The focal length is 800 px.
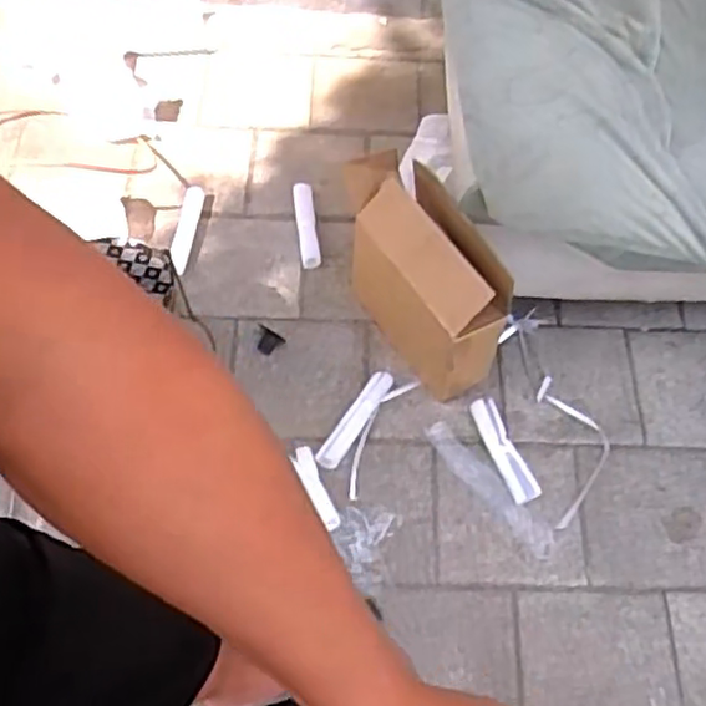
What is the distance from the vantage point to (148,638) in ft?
2.088

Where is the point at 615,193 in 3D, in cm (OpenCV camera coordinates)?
(37.3, -22.6, 111.5)

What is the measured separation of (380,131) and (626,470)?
90.3 centimetres

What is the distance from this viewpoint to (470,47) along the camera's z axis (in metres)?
1.274

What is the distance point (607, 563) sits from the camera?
1.288 meters

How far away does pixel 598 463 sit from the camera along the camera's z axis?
1.376 metres

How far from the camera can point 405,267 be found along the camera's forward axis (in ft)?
4.435

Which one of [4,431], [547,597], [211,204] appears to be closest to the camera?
[4,431]

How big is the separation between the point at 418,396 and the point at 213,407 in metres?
1.157

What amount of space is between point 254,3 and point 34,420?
1.838 meters

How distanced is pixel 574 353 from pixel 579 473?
0.796 feet

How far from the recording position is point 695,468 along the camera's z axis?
1.385m

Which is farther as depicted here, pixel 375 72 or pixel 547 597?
pixel 375 72

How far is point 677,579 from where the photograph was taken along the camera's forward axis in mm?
1276

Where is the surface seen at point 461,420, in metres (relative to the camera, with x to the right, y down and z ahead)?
(0.192, 0.119, 1.410)

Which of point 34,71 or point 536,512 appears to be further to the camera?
point 34,71

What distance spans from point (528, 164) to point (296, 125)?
0.870m

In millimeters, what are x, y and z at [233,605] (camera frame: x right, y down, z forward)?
(-46, 97, 312)

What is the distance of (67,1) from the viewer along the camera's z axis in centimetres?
183.7

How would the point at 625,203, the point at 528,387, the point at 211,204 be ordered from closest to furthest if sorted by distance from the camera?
the point at 625,203
the point at 528,387
the point at 211,204

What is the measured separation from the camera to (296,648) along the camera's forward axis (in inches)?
12.47

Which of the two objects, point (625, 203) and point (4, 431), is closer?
point (4, 431)

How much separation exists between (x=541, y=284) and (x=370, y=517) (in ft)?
1.637
